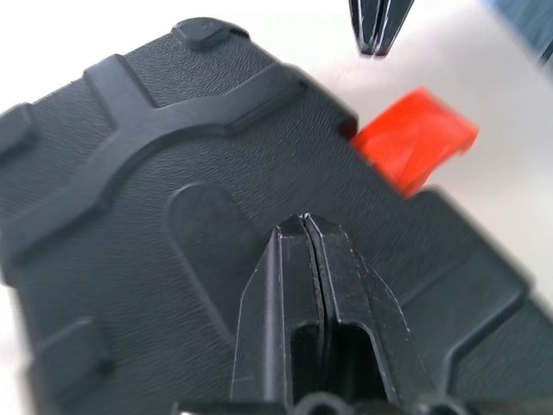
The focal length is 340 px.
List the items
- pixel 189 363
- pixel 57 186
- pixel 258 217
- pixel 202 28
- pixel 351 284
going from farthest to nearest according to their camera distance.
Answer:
pixel 202 28 > pixel 57 186 > pixel 258 217 > pixel 189 363 > pixel 351 284

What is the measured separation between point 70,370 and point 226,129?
0.091 m

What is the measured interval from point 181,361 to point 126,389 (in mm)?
15

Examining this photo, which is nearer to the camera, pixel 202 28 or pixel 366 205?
pixel 366 205

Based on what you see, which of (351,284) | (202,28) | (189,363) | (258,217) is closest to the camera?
(351,284)

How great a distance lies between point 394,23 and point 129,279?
0.125m

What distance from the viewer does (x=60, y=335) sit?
0.094 metres

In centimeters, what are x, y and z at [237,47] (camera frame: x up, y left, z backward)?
(7.6, 1.8, -15.8)

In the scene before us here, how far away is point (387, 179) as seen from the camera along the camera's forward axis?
0.381 ft

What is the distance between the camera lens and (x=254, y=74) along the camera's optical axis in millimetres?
146

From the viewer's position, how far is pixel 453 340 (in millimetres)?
86

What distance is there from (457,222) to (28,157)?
16.5 centimetres

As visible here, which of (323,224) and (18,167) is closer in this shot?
(323,224)

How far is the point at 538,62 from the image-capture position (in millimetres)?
197

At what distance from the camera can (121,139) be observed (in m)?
0.135

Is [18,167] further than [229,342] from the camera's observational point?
Yes

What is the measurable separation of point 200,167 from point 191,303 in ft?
0.167

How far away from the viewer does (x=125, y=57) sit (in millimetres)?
164

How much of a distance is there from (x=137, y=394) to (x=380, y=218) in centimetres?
8.2

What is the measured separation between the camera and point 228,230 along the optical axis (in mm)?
105

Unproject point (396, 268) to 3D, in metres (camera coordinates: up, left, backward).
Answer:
(-0.017, -0.034, -0.096)

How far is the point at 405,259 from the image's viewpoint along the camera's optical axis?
0.317 feet

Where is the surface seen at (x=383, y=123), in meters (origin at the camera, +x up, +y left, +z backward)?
(0.034, -0.042, -0.133)
